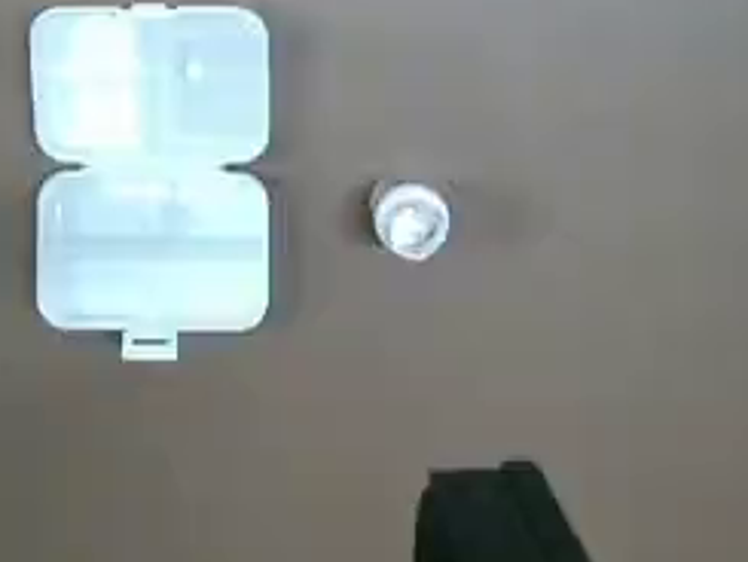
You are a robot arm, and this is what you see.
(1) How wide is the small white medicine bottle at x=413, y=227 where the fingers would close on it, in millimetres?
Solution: about 36 millimetres
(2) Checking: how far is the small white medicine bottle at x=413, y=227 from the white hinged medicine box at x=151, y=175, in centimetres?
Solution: about 12.6 centimetres
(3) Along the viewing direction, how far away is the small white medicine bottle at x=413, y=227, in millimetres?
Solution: about 530 millimetres
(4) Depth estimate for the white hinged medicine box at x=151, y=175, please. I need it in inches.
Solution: about 22.1 inches
